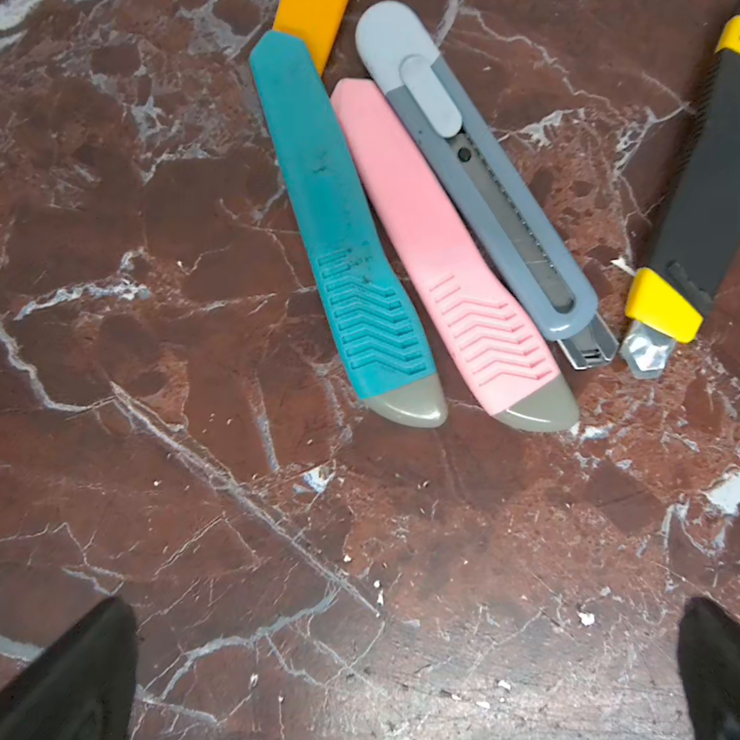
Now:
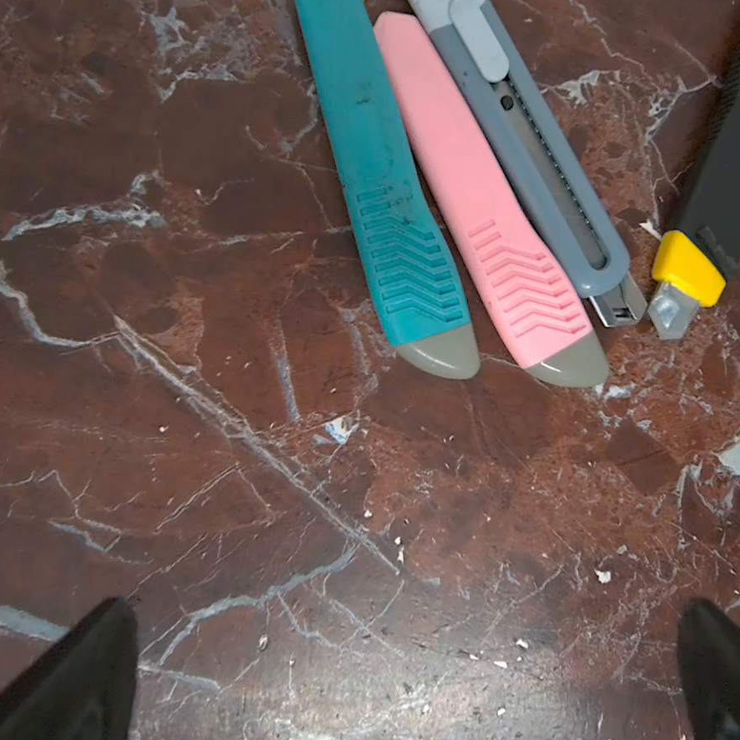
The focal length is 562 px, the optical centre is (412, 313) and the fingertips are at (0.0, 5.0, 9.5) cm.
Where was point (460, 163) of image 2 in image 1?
[418, 219]
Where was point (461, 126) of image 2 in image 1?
[419, 182]
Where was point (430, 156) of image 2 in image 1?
[390, 214]
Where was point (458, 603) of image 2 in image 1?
[438, 644]
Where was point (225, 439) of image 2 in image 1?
[212, 490]
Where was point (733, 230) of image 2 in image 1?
[708, 263]
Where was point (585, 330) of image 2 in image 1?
[551, 375]
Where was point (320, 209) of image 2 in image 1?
[291, 271]
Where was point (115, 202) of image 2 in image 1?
[107, 278]
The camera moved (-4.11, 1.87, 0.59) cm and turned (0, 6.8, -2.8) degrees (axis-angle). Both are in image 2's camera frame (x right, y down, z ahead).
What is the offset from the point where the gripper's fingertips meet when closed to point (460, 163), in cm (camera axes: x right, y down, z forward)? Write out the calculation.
Same point in image 1: (418, 219)
Lens distortion: small
Without the rotation = (418, 219) rotated by (0, -6.8, 2.8) degrees = (356, 217)
Parallax in x = 356 − 460 = -104 px
Pixels from centre = 356 − 412 = -56 px
Depth = (focal length × move right − pixels from centre × move ahead) / parallax = (562 × (-4.11) − (-56) × 0.59) / (-104) = (-2309.82 − (-33.04)) / (-104) = -2276.78 / (-104) = 21.9 cm
Right of the camera ≈ 1.9 cm
Down from the camera ≈ -5.5 cm
Offset = (right, down, depth) − fingertips = (1.9, -5.5, 21.9) − (0.0, 5.0, 9.5) = (1.9, -10.5, 12.4) cm
Is that point where the fingertips would close? no
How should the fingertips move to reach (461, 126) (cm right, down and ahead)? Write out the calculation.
Same point in image 1: (419, 182)
Lens distortion: small
Without the rotation = (419, 182) rotated by (0, -6.8, 2.8) degrees = (359, 180)
Parallax in x = 359 − 461 = -102 px
Pixels from centre = 359 − 412 = -53 px
Depth = (focal length × move right − pixels from centre × move ahead) / parallax = (562 × (-4.11) − (-53) × 0.59) / (-102) = (-2309.82 − (-31.27)) / (-102) = -2278.55 / (-102) = 22.3 cm
Right of the camera ≈ 2.0 cm
Down from the camera ≈ -7.0 cm
Offset = (right, down, depth) − fingertips = (2.0, -7.0, 22.3) − (0.0, 5.0, 9.5) = (2.0, -12.0, 12.8) cm
Is that point where the fingertips would close? no
